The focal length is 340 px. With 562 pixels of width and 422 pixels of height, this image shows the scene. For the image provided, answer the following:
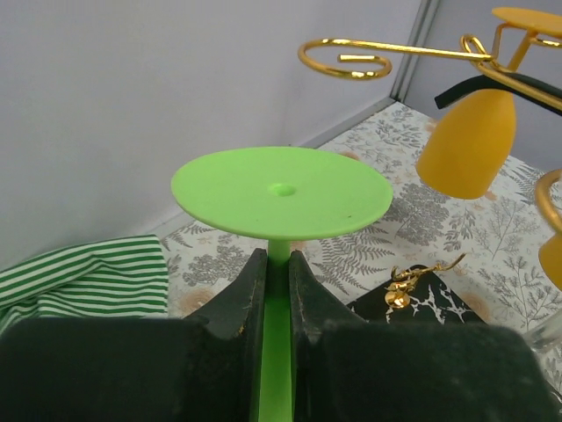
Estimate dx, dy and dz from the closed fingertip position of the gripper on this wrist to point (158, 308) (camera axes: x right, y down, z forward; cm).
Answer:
(-13.1, 8.1, 21.8)

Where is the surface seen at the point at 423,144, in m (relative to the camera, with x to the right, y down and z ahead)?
(0.268, -0.136, 0.650)

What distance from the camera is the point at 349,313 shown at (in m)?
0.083

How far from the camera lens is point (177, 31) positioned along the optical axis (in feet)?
1.110

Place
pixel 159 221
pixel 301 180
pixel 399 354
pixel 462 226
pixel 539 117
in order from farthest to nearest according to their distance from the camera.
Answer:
pixel 539 117, pixel 462 226, pixel 159 221, pixel 301 180, pixel 399 354

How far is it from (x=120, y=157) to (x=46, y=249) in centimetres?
12.8

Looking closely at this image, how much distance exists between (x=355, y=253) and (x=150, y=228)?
277 millimetres

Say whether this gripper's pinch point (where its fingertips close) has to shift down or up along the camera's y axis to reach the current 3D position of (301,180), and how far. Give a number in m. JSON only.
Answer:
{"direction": "up", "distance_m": 0.031}

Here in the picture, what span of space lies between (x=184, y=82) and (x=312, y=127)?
0.998ft

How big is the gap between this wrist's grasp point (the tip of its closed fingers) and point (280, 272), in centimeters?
2.5

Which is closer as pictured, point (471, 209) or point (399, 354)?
point (399, 354)

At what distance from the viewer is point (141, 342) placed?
0.110 feet

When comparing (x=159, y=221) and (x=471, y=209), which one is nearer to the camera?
(x=159, y=221)

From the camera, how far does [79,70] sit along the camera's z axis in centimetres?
29.3

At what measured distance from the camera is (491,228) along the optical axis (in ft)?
1.666

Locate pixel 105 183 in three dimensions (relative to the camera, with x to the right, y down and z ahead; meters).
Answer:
(-0.197, -0.036, 0.377)

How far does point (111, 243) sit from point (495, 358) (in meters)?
0.416

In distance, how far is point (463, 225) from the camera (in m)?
0.508

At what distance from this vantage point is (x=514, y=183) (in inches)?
23.18

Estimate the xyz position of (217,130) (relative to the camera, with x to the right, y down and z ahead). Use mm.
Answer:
(-88, -114, 458)

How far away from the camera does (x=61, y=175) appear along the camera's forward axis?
33.4cm

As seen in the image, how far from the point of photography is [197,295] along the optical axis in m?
0.393

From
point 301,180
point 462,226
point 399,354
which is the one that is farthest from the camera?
point 462,226

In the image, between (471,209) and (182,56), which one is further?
(471,209)

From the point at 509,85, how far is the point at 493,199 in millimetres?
407

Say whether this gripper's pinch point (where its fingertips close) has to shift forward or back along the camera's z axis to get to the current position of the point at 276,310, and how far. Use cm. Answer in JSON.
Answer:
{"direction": "back", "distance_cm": 2.4}

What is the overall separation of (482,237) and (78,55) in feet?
1.755
